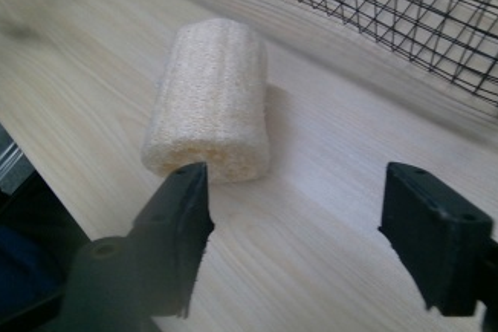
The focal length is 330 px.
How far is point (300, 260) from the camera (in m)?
0.176
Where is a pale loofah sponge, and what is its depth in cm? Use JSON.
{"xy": [206, 123], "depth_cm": 15.0}
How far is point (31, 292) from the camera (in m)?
0.269
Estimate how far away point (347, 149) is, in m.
0.192
